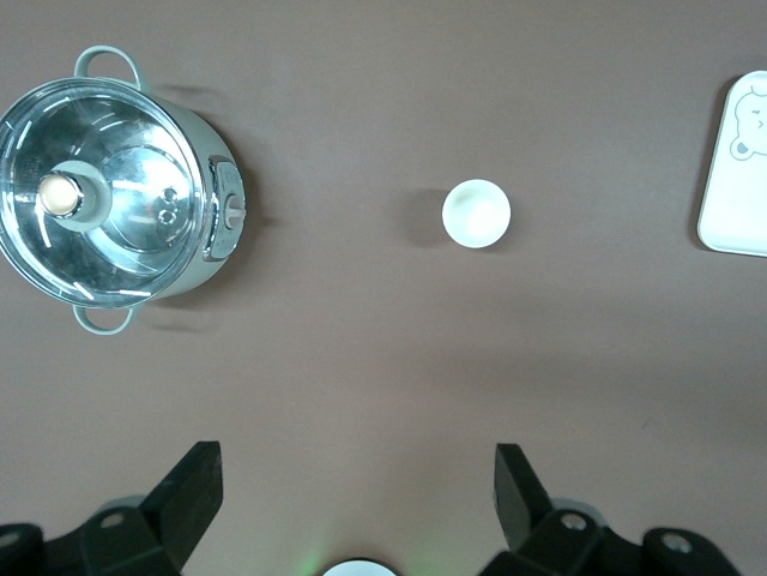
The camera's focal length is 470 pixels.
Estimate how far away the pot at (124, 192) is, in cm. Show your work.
Actual size ≈ 25.4 cm
Edge pixels: (32, 282), (184, 109)
Size in the image = √((184 − 32)² + (282 − 109)²) = 230 px
Depth = focal length × actual size / size in the image = 470 × 25.4 / 230 = 51.9 cm
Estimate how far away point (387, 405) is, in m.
0.658
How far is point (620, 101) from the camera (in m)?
0.583
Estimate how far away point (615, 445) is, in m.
0.658
